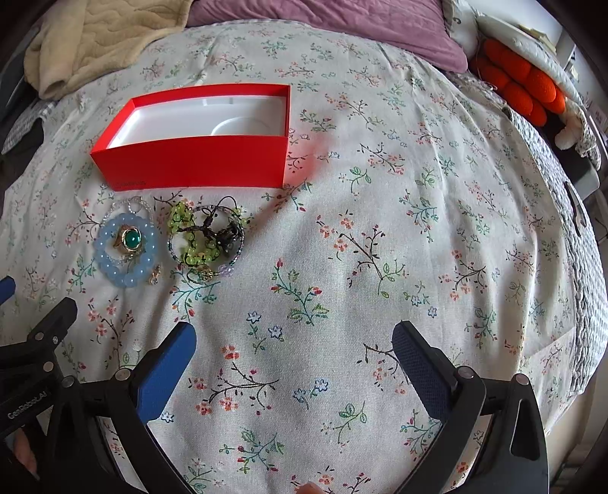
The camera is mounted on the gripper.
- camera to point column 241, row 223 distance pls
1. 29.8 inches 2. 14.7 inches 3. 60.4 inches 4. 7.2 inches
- 4.
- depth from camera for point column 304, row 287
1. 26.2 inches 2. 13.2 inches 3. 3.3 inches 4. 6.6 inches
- 4.
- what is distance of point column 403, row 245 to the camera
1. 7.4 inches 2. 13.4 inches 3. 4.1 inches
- 1.
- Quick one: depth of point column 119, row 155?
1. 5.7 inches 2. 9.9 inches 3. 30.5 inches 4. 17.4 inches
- 1.
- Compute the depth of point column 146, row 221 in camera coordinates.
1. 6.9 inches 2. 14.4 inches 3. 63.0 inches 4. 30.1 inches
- 1.
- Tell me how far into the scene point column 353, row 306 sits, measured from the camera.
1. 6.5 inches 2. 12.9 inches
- 1.
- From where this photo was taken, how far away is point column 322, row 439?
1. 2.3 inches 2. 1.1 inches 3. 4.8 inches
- 3.
